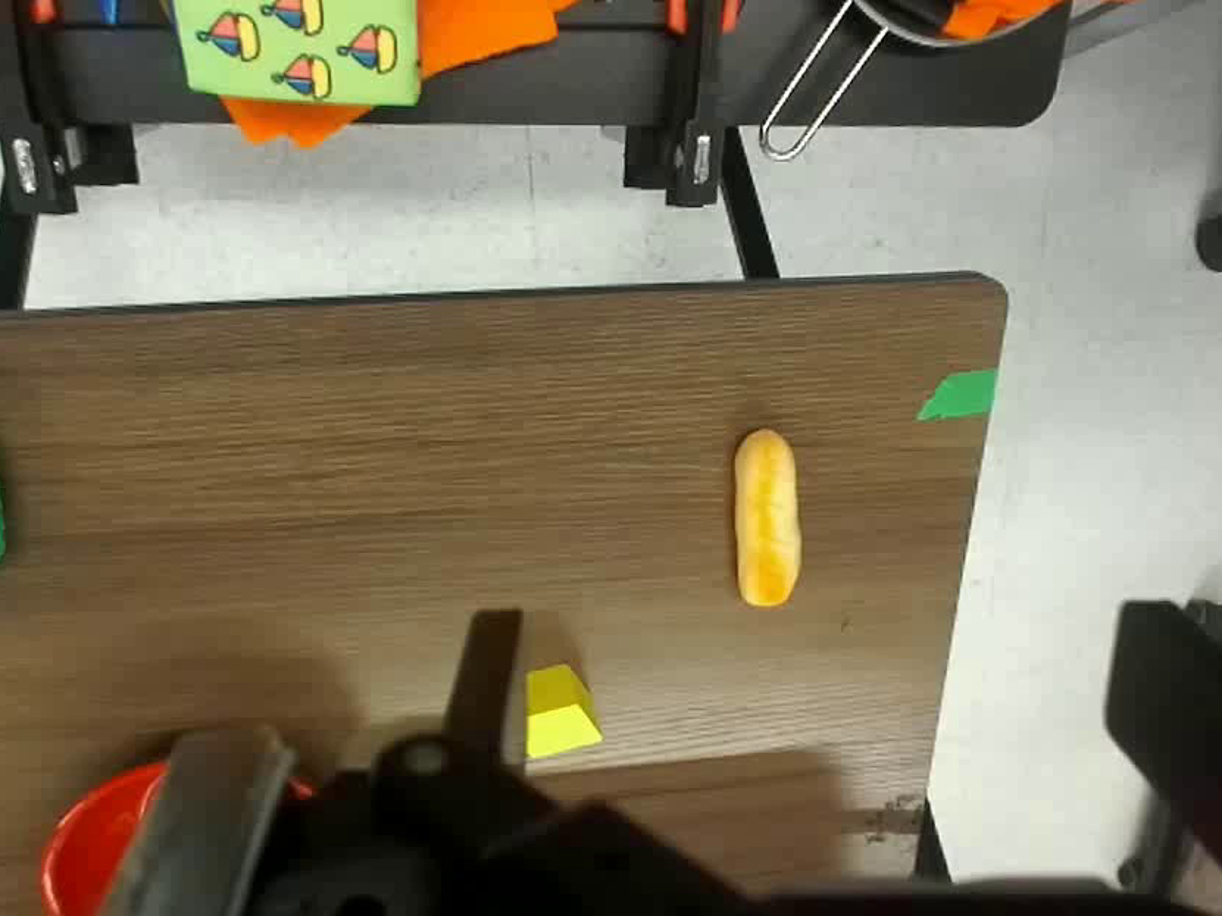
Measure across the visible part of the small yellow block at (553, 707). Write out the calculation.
True size ≈ 4.6 cm
Endpoints: (544, 669), (565, 750)
Apparent size = √((565 − 544)² + (750 − 669)²) = 84 px
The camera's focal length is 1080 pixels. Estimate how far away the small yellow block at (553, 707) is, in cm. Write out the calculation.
Depth = focal length × true size ÷ apparent size = 1080 × 4.6 ÷ 84 = 59.1 cm
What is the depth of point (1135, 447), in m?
1.42
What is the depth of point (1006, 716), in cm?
159.3
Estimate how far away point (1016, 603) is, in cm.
149.8
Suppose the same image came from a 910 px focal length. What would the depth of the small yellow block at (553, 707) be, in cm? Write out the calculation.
Depth = focal length × true size ÷ apparent size = 910 × 4.6 ÷ 84 = 49.8 cm
